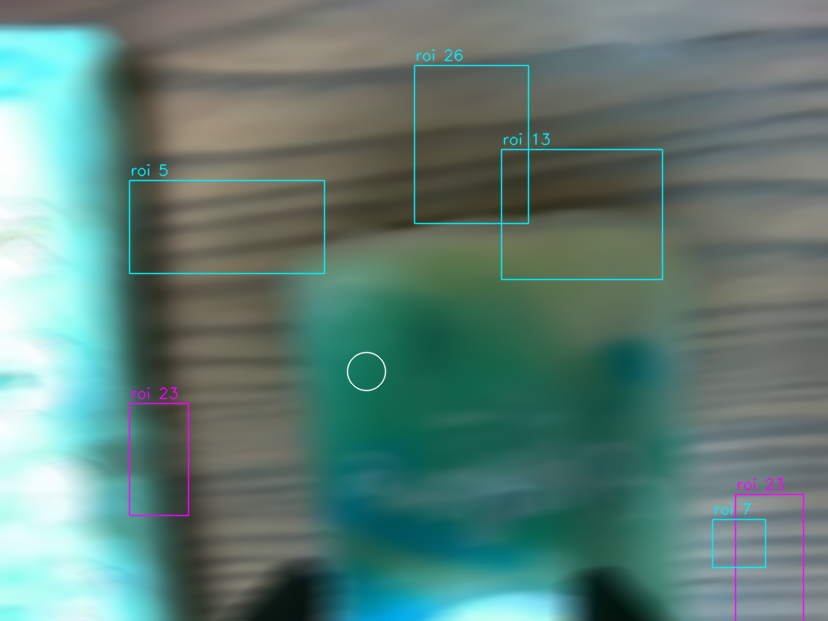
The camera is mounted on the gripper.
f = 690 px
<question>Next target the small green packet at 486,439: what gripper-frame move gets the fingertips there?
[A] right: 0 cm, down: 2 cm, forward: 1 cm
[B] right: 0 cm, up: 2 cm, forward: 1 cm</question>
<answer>[B]</answer>
